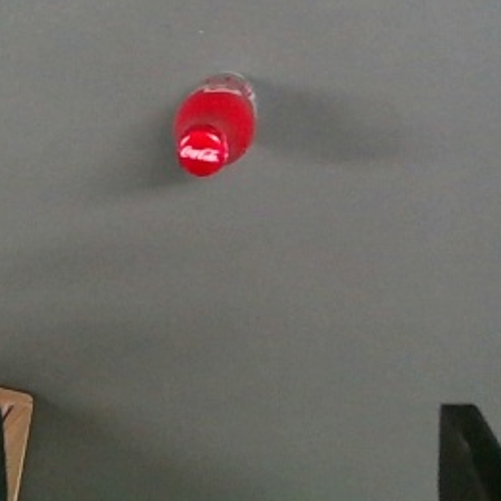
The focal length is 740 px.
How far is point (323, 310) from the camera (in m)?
0.61
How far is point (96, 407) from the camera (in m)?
0.63
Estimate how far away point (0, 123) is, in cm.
57.5
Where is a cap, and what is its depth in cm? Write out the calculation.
Location: (202, 148)
Edge pixels: (177, 150), (227, 150)
Span in the image = 227 - 177 = 50 px
Physical span ~ 2.8 cm
Depth = focal length * physical span / span in the image = 740 * 2.8 / 50 = 41.4 cm
